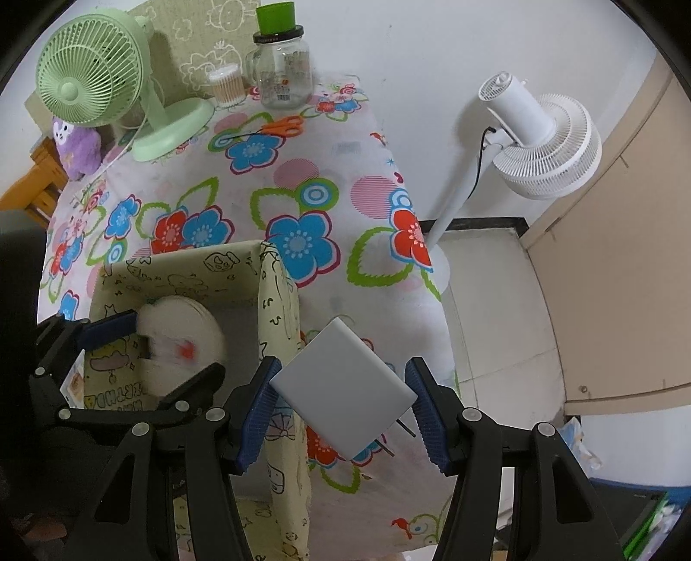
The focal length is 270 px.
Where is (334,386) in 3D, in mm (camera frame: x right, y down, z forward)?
(-3, 34, 95)

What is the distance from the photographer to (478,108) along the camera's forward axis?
1.604 ft

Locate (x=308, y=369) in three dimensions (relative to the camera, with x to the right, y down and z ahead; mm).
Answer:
(-13, 28, 97)

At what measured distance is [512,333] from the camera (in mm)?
971

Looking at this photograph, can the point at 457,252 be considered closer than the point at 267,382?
No

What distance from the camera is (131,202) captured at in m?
0.288

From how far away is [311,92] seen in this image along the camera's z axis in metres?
0.342

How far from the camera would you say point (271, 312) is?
13.4 centimetres

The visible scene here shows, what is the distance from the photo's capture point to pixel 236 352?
214mm

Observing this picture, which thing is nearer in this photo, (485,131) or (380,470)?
(380,470)

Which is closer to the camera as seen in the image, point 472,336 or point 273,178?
point 273,178

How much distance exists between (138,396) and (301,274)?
192mm

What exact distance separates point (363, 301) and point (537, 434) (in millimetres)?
191

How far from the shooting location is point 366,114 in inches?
13.37

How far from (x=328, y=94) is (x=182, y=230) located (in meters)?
0.331

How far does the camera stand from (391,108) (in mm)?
502
